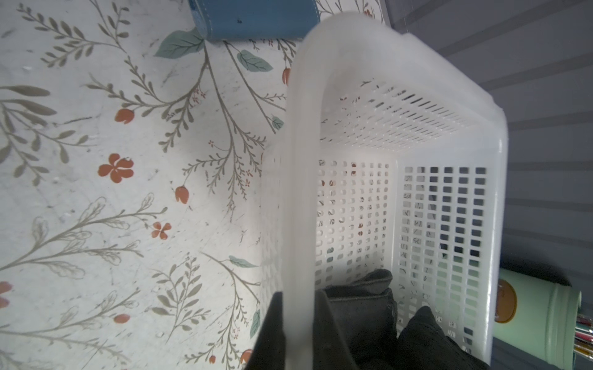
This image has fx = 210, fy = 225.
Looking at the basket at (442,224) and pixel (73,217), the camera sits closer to pixel (73,217).
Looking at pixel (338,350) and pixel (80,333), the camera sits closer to pixel (338,350).
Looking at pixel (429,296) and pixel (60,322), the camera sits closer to pixel (60,322).
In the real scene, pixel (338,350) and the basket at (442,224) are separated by 23.5 centimetres, point to point.
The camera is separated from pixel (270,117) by 18.6 centimetres.
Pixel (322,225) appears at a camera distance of 20.3 centimetres.
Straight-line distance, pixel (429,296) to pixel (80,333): 31.6 centimetres.
